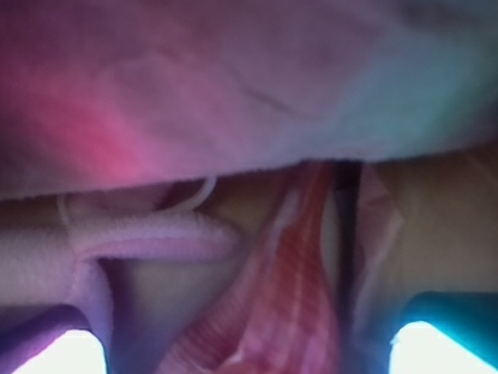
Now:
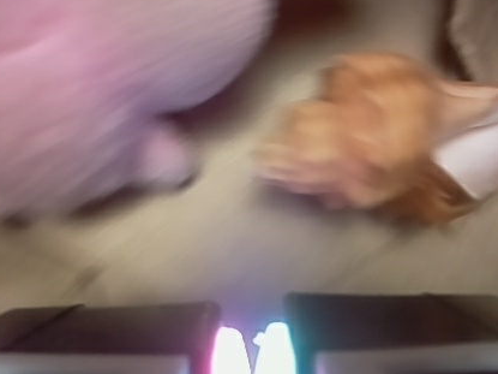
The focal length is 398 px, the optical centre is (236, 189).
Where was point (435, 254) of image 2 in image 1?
out of view
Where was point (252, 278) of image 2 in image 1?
out of view
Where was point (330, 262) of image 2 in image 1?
out of view
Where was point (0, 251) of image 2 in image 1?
out of view
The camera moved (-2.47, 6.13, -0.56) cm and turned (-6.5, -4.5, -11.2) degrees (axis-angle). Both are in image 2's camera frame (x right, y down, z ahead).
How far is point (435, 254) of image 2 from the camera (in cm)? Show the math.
In image 1: out of view, so can't triangulate
Depth by eye ≈ 8.9 cm
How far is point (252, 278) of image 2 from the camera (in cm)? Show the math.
In image 1: out of view, so can't triangulate
Depth by eye ≈ 8.9 cm
